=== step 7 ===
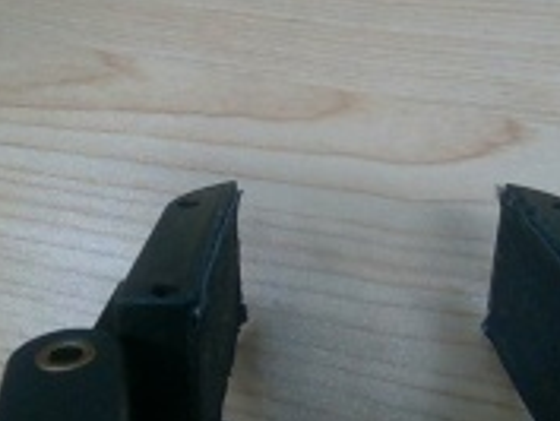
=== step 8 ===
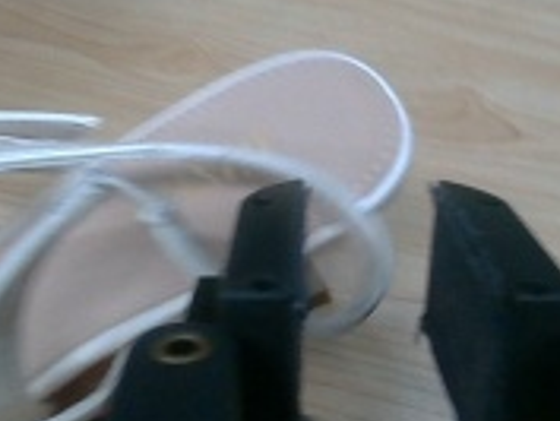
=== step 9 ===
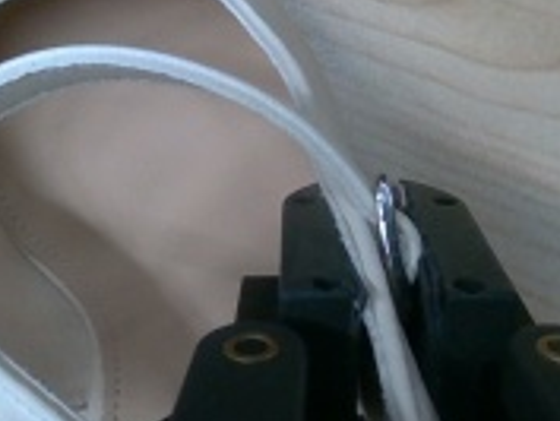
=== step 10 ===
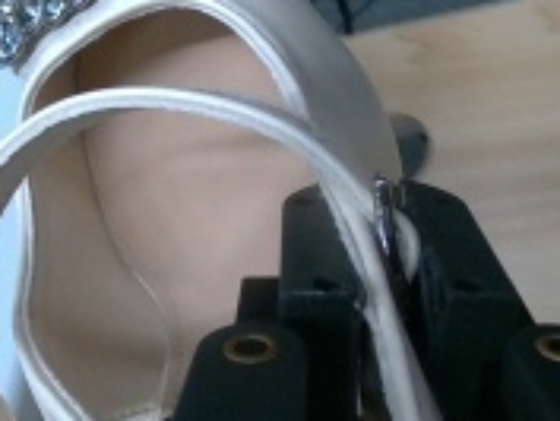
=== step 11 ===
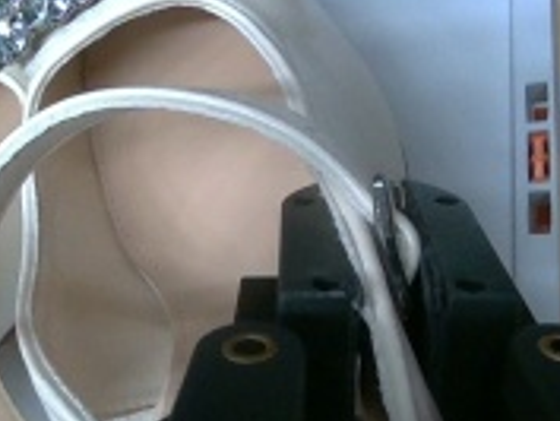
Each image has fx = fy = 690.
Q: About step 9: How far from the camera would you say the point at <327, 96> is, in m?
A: 0.135 m
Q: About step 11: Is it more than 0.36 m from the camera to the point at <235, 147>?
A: no
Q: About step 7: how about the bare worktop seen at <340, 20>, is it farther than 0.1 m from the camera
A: yes
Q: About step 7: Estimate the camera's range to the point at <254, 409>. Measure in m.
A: 0.107 m
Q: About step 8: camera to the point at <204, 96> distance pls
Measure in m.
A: 0.246 m
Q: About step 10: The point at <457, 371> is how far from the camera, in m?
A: 0.079 m
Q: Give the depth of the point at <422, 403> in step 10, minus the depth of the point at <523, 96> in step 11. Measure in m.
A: -0.072 m
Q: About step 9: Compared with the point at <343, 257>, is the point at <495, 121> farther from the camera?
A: yes
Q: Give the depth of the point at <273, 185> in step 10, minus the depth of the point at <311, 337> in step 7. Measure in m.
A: 0.041 m
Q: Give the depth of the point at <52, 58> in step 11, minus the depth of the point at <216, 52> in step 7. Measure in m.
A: 0.026 m
